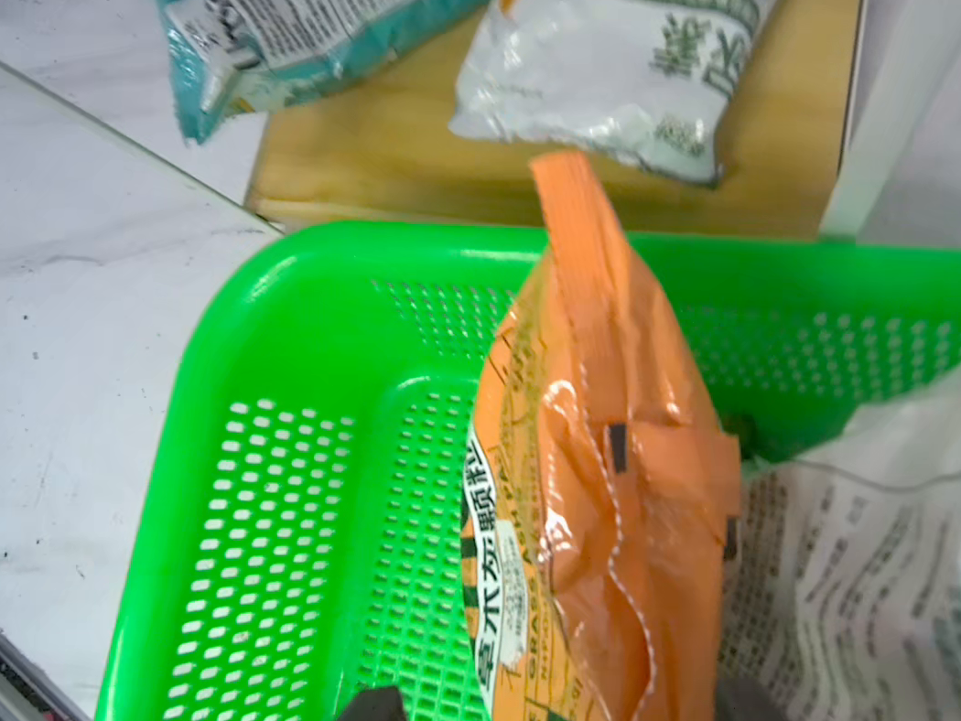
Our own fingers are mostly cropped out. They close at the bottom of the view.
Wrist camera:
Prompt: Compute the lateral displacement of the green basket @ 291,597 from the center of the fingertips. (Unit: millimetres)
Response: left: 120 mm

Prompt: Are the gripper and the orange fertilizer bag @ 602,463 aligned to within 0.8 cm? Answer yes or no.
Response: no

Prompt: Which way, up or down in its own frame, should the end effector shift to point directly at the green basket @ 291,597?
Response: down

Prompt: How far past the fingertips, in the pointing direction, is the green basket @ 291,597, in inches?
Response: 5.7 in

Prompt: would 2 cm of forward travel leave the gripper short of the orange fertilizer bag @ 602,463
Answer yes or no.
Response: yes

